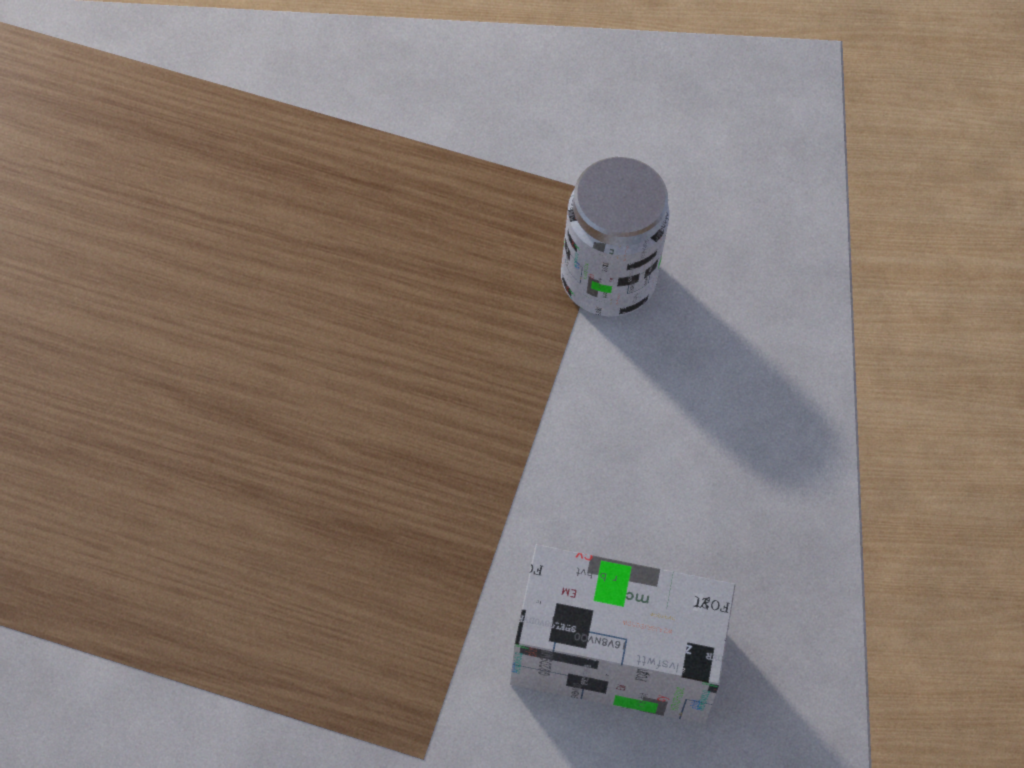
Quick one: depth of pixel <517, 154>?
5.0 ft.
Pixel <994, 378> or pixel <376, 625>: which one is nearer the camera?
Pixel <376, 625>.
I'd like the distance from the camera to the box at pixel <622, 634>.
4.2 ft.
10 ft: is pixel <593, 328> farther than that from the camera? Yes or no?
No.
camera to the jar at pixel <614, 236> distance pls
4.5 ft.
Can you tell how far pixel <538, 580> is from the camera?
4.2 ft.
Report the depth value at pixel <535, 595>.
4.2 ft.
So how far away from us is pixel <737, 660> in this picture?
4.4 ft.
